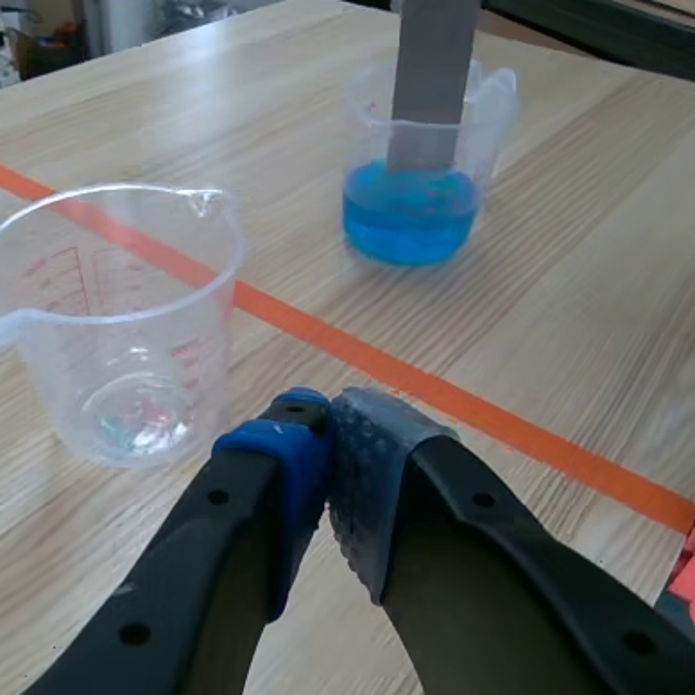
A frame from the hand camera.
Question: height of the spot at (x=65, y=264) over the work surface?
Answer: It's 6.1 centimetres up.

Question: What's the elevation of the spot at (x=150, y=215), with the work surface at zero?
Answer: Its height is 7.8 centimetres.

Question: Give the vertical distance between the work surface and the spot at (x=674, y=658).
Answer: Its height is 15.7 centimetres.

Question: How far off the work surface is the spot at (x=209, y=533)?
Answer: It's 15.0 centimetres up.

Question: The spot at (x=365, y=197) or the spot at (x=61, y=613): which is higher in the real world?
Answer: It's the spot at (x=365, y=197).

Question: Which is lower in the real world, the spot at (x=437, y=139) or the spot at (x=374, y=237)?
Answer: The spot at (x=374, y=237) is lower.

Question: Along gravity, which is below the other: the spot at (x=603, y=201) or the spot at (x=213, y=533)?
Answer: It's the spot at (x=603, y=201).

